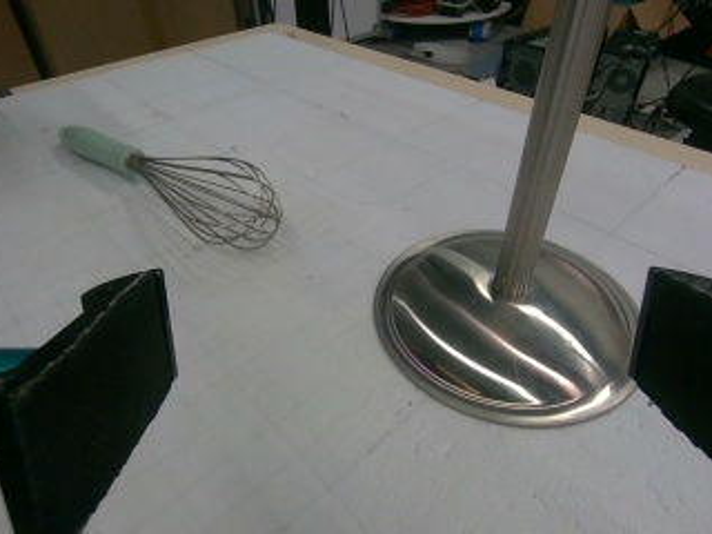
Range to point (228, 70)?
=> 60.1 centimetres, roughly.
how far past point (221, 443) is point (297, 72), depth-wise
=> Estimated 37.0 centimetres.
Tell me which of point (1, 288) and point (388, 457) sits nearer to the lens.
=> Point (388, 457) is closer.
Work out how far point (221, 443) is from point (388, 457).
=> 7.4 centimetres
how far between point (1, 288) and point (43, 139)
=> It's about 23.0 centimetres.
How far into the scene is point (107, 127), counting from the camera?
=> I'd say 48.0 centimetres.
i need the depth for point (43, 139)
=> Maybe 46.3 centimetres.
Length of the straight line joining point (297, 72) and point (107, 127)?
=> 22.8 centimetres or so.
